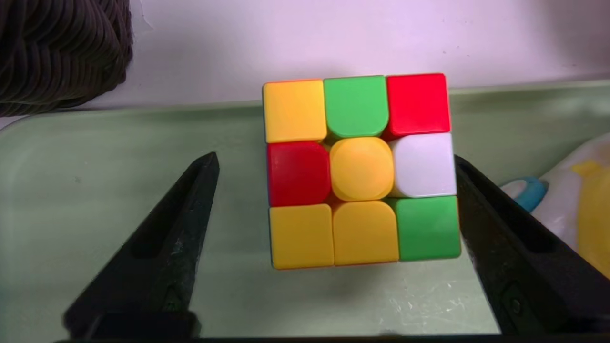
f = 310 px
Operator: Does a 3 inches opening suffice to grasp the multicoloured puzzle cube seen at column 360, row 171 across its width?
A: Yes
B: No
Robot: A
